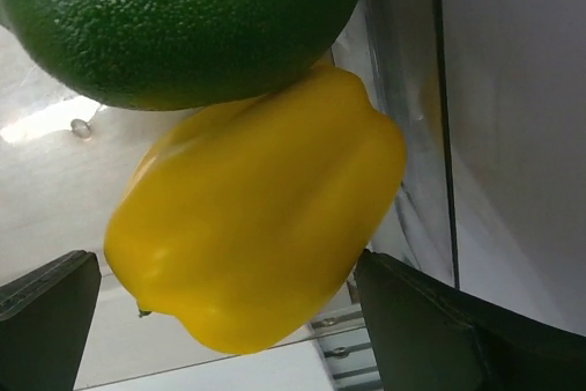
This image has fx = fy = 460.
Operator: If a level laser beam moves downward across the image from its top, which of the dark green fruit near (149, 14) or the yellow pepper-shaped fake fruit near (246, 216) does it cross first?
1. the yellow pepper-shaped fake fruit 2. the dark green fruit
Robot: 2
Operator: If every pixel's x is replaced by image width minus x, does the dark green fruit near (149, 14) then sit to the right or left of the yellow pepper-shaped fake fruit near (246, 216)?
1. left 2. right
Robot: 2
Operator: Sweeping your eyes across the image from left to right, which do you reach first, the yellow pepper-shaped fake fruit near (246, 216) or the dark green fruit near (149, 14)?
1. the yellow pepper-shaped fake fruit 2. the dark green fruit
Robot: 2
